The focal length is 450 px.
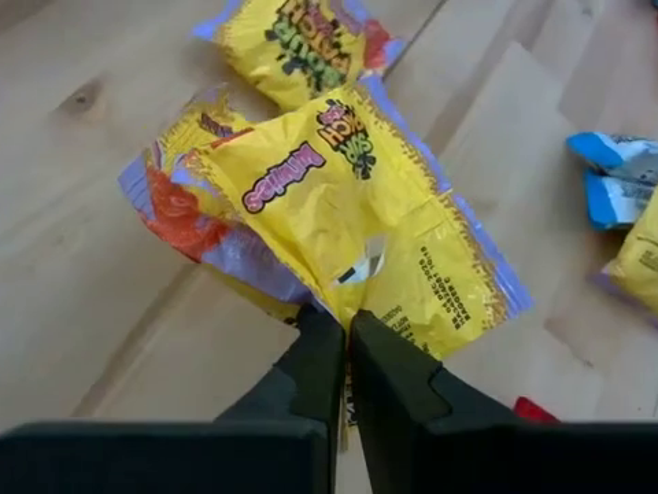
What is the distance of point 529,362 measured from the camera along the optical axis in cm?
20.9

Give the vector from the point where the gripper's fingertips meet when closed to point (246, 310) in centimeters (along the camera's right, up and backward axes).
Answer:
(-3.5, -0.4, -5.3)

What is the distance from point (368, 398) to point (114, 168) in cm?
12.7

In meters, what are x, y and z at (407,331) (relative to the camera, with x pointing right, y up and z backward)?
(0.019, -0.020, -0.107)

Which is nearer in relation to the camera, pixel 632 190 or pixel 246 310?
pixel 246 310

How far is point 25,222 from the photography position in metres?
0.141

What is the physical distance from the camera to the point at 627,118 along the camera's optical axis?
0.949 ft

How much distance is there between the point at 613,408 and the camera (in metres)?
0.222

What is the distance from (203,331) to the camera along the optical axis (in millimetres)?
155

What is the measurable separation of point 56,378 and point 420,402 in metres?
0.123

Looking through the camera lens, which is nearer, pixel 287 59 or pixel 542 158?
pixel 287 59

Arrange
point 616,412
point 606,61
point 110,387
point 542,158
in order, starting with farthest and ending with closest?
point 606,61 > point 542,158 > point 616,412 > point 110,387

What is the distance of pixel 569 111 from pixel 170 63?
22.5 cm

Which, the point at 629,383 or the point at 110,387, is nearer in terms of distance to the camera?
the point at 110,387

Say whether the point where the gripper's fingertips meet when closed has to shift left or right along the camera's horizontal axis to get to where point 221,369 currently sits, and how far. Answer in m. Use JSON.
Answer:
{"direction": "left", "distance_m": 0.042}

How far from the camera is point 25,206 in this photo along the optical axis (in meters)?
0.143

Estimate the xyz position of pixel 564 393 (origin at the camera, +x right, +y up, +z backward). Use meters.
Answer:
(0.110, -0.069, -0.213)

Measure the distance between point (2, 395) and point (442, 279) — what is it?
0.133 m

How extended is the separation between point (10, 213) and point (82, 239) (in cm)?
2.4

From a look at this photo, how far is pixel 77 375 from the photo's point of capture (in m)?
0.136

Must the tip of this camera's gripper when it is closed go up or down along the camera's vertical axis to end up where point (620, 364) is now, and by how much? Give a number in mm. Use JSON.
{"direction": "down", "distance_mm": 40}

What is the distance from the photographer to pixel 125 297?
14.8 centimetres

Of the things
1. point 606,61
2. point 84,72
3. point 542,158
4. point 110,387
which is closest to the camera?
point 110,387

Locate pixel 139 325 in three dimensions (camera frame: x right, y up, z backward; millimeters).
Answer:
(-65, -27, -147)

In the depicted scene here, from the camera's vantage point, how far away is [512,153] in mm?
241

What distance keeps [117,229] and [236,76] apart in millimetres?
82

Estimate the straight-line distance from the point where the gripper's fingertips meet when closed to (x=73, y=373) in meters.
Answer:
0.092
